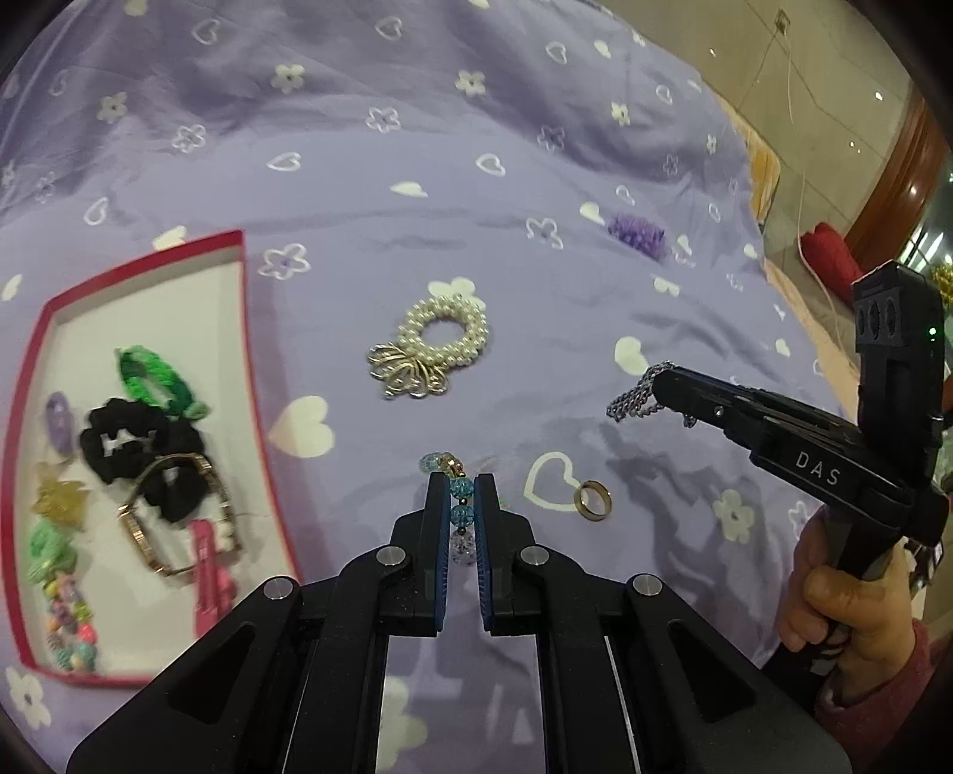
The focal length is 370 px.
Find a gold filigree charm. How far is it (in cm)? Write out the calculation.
Pixel: (434, 345)
Opposite edges: (404, 321), (453, 370)
Size in the image = √((453 - 404)² + (370 - 321)²) = 69 px
Physical size ≈ 4.5 cm
Depth = focal length · physical size / size in the image = 370 · 4.5 / 69 = 24.1 cm
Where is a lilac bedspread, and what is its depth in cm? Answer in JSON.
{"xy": [416, 149], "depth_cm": 36.4}
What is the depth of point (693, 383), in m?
0.153
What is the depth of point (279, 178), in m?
0.293
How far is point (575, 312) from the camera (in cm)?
28.6
